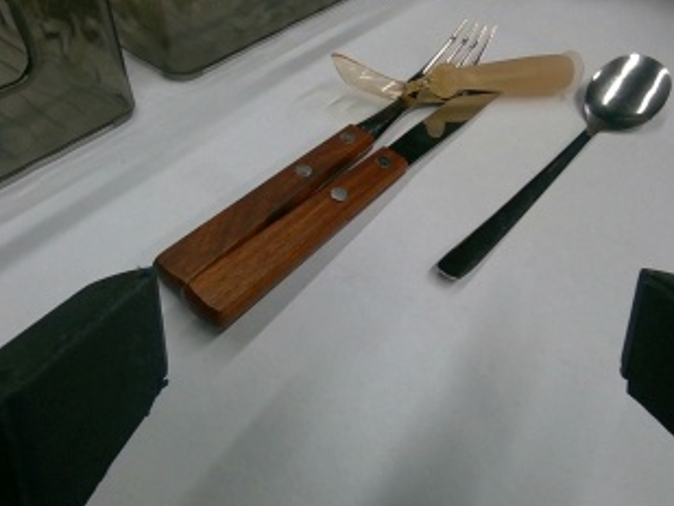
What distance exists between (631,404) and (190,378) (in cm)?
13.0

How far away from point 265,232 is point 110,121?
0.089m

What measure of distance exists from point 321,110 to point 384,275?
93 millimetres

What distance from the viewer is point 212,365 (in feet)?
0.439

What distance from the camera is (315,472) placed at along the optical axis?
0.390 feet

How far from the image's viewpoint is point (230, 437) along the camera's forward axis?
0.401 ft

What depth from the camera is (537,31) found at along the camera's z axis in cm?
29.2

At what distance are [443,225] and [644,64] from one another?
0.484 feet

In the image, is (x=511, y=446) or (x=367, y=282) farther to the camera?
(x=367, y=282)

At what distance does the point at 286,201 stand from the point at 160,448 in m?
0.084

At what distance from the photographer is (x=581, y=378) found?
14.3 centimetres

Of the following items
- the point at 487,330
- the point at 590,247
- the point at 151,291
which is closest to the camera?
the point at 151,291

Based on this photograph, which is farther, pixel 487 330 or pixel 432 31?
pixel 432 31

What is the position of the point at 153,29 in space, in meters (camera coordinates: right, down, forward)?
(-0.077, -0.094, 0.201)

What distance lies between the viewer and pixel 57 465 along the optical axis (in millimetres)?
58

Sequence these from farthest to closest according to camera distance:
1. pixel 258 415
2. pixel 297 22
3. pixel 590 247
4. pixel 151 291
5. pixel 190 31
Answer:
pixel 297 22
pixel 190 31
pixel 590 247
pixel 258 415
pixel 151 291

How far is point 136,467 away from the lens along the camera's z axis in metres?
0.115

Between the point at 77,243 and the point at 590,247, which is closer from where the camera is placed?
the point at 77,243

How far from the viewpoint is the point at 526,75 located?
226mm

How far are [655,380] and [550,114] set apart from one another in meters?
0.188

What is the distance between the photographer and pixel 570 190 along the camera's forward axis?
0.649 ft

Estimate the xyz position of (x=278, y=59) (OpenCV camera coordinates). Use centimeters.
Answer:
(-2.9, -9.6, 23.6)

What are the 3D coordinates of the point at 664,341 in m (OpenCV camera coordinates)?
(0.054, 0.015, 0.076)
